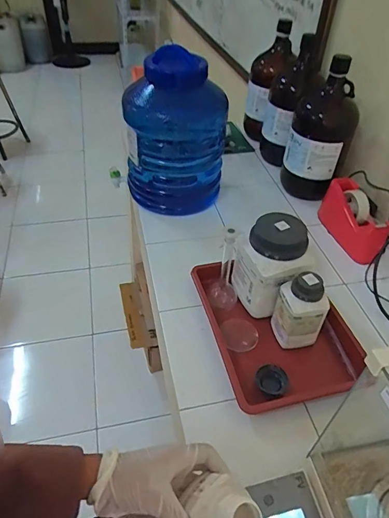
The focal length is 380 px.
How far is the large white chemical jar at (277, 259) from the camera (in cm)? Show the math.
Edge pixels: (305, 225), (238, 299)
Real size ≈ 18.7 cm
Size in pixels = √((305 - 238)² + (299 - 225)²) = 100 px
Depth = focal length · real size / size in pixels = 380 · 18.7 / 100 = 71.1 cm
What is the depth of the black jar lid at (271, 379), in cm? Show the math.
Edge pixels: (254, 381), (288, 381)
Real size ≈ 5.6 cm
Size in pixels = 288 - 254 = 34 px
Depth = focal length · real size / size in pixels = 380 · 5.6 / 34 = 62.6 cm
